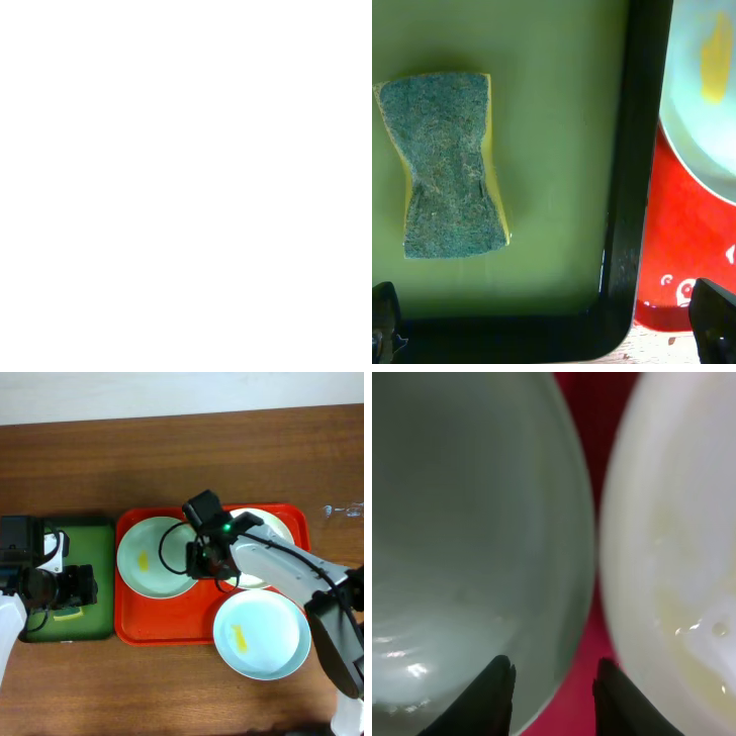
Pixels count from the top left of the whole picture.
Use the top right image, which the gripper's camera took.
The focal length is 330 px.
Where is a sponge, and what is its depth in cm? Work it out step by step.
Pixel: (447, 166)
Edge pixels: (430, 74), (452, 258)
Size in pixels = √((452 - 430)² + (258 - 74)²) = 185 px
Physical size ≈ 9.1 cm
Distance from the camera = focal length × physical size / size in pixels = 330 × 9.1 / 185 = 16.2 cm
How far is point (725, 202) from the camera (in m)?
0.22
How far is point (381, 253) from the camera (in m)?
0.19
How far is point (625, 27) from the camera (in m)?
0.19
